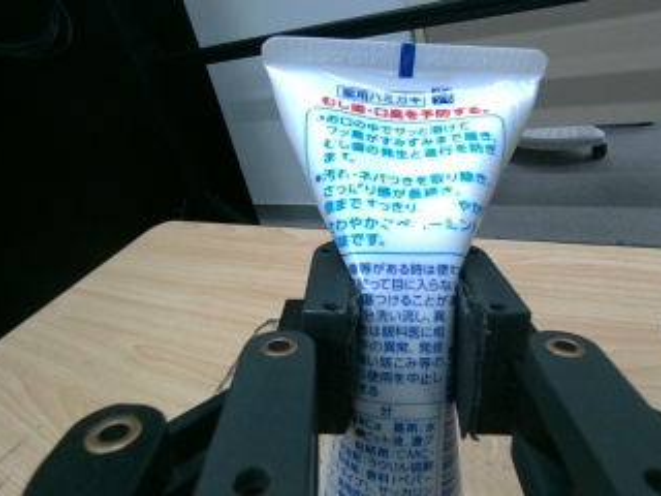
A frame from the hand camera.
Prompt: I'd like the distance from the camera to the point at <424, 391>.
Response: 3.3 inches.

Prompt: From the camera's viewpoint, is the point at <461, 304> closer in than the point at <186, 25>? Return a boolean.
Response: True

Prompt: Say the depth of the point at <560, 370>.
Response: 2.4 inches.

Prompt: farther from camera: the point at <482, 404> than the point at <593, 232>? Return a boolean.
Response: False

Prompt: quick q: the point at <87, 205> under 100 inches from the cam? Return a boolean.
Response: True

